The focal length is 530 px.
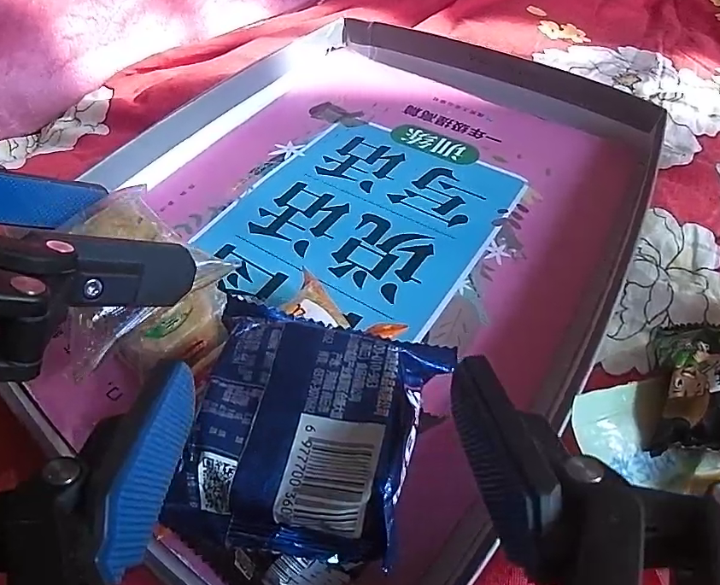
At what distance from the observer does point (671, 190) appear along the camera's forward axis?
0.815 feet

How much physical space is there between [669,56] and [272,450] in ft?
1.414

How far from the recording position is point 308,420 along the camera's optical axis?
12.7cm

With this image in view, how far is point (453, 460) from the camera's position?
0.162 m

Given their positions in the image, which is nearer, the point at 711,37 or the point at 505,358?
the point at 505,358

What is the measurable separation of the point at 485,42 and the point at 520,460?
1.156 ft

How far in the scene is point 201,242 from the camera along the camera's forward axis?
0.233 m

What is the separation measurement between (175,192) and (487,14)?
1.003 feet

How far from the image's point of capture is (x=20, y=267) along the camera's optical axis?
0.314 feet

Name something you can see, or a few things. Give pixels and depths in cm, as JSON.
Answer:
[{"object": "book", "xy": [384, 224], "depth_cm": 23.4}, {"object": "dark blue foil snack packet", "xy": [307, 437], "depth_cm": 12.5}]

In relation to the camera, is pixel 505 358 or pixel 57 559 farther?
pixel 505 358

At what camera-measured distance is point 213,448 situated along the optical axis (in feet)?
0.403

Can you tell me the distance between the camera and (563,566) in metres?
0.070

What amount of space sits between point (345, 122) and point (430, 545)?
0.229 meters

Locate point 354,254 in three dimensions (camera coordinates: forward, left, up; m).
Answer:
(0.223, 0.003, 0.016)

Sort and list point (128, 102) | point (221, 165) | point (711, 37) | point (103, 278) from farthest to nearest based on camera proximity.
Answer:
point (711, 37) > point (128, 102) > point (221, 165) > point (103, 278)

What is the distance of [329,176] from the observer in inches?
10.14

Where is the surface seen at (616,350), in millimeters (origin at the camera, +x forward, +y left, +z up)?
(189, -101, -25)
